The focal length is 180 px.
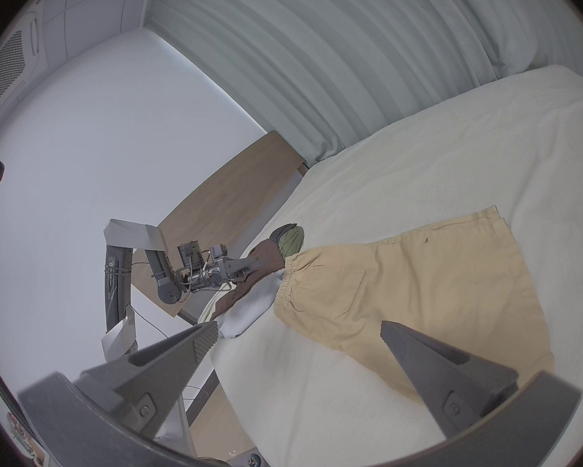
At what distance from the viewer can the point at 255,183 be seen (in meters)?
1.232

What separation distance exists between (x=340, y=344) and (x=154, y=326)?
1.061 metres

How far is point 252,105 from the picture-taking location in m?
1.227

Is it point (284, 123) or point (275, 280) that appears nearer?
point (275, 280)

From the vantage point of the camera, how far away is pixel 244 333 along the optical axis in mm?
474

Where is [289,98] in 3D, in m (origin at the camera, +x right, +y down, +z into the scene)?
(-0.019, -0.990, 1.111)

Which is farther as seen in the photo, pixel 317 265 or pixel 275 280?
pixel 275 280

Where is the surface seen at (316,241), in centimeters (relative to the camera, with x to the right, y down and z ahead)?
(8.0, 2.6, 56.6)

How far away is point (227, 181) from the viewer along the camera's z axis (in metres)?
1.129

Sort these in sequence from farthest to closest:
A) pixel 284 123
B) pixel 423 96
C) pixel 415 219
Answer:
pixel 284 123, pixel 423 96, pixel 415 219

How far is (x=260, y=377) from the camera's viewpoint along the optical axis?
31.3 centimetres

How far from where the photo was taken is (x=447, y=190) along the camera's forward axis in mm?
294

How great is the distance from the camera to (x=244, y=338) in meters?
0.457

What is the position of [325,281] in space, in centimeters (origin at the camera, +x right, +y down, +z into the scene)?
(7.0, 9.9, 35.4)

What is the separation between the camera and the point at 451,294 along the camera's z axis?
7.03 inches

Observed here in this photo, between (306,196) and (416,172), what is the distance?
2.026 ft

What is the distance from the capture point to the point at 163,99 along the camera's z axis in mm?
961

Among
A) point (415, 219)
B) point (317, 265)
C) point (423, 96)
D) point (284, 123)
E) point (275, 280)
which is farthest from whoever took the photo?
point (284, 123)

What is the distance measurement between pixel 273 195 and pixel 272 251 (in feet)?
2.407

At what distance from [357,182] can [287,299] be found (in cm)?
51.5

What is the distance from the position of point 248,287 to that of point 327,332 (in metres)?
0.371

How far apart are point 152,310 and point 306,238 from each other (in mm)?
941

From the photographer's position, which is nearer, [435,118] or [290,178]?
[435,118]
